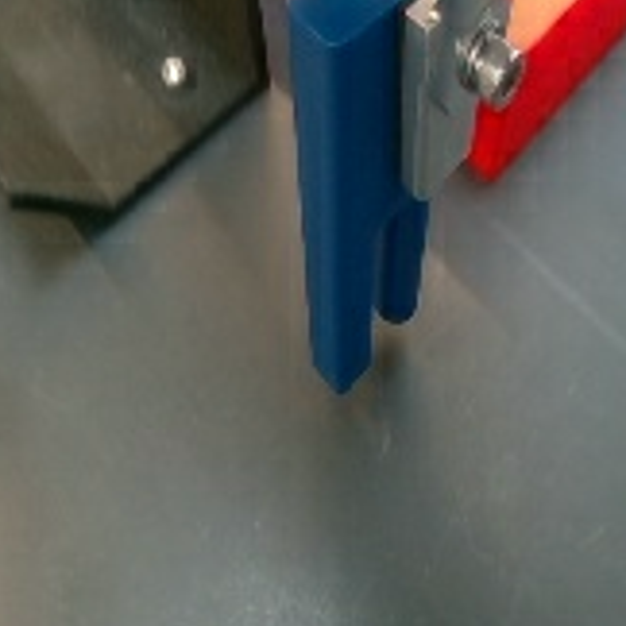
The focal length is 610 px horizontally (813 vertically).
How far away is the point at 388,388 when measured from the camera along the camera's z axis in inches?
7.99

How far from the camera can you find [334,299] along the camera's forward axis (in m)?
0.16

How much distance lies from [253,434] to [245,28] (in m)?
0.12

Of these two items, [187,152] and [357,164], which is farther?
[187,152]

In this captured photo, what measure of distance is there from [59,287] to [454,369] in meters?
0.14

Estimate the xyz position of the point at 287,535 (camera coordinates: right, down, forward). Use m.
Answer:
(-0.007, 0.050, 0.188)

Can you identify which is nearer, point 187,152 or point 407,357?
point 407,357

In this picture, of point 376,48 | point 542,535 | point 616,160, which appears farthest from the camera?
point 616,160

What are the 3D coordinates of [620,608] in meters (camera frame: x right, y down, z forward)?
(0.089, 0.065, 0.172)

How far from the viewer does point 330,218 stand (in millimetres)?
140

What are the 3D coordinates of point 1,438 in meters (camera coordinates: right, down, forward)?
(-0.099, 0.030, 0.206)

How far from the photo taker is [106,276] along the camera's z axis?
0.744 ft

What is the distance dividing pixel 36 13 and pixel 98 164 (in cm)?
7.9

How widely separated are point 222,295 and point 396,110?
4.20 inches

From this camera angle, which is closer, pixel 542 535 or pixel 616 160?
pixel 542 535

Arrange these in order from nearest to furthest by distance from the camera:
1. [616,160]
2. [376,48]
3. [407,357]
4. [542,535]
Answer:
[376,48]
[542,535]
[407,357]
[616,160]

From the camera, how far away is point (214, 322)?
0.711 ft

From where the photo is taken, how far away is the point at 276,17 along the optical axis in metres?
0.27

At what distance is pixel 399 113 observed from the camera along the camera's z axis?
0.13m

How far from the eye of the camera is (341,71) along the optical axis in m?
0.12

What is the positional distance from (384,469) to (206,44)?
0.513 ft

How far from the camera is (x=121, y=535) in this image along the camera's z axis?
0.629 feet

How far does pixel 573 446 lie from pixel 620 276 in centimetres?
5.5
